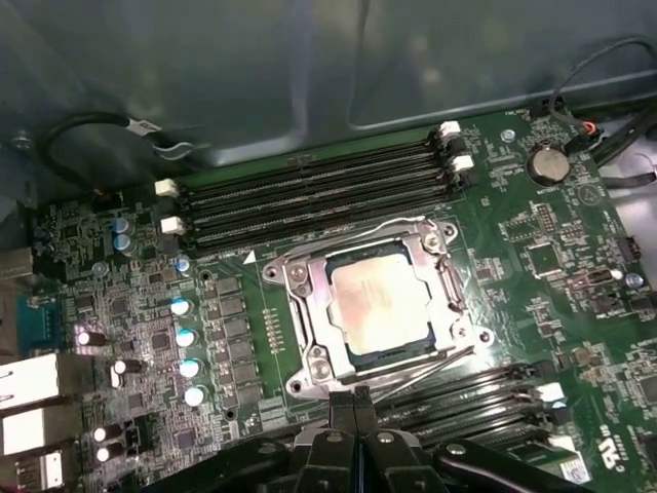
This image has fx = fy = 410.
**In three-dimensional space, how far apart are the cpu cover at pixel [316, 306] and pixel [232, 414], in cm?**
Around 6.2 centimetres

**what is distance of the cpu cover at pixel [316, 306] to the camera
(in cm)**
Around 19.4 centimetres

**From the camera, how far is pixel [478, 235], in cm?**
Around 21.3 centimetres

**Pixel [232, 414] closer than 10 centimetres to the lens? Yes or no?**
No

